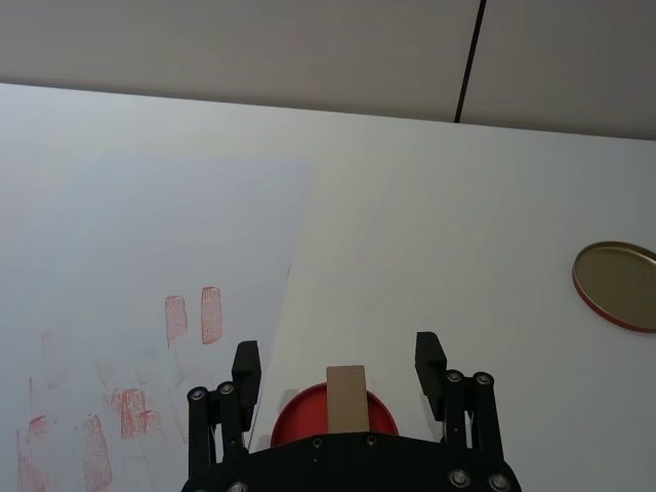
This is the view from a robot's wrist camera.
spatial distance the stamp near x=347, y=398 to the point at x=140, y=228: 0.225 meters
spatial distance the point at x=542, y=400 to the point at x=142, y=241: 0.310 meters
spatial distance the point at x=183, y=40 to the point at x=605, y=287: 0.429 meters
